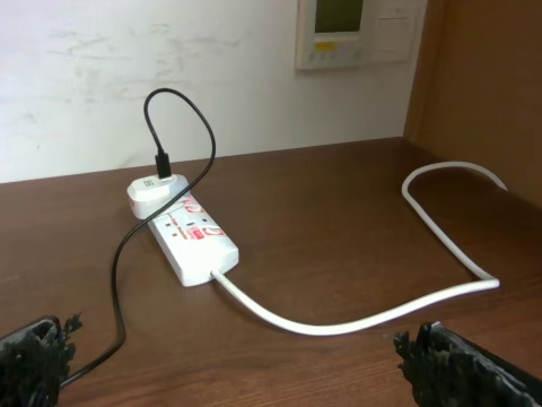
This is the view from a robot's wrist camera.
**From the camera, how far is pixel <254, 40>?**
Pixel <254, 40> is at a depth of 0.565 meters.

**Estimate the distance from the camera to the wall panel at <358, 32>.**
The distance between the lens and the wall panel at <358, 32> is 0.611 meters.

**Estimate the real-world distance between the wall panel at <358, 32> and pixel <220, 172>.**
The wall panel at <358, 32> and pixel <220, 172> are 0.323 meters apart.

**Which has the lower depth value, pixel <197, 327> or pixel <477, 202>?**
Comparing pixel <197, 327> and pixel <477, 202>, the smaller distance from the camera belongs to pixel <197, 327>.

**Tell me how far into the scene pixel <125, 111> sits, measured from the camera.**
The distance from the camera to pixel <125, 111> is 0.548 meters.

**Determine whether pixel <194, 156> is positioned at a distance of less than 1 meter from the camera.**
Yes

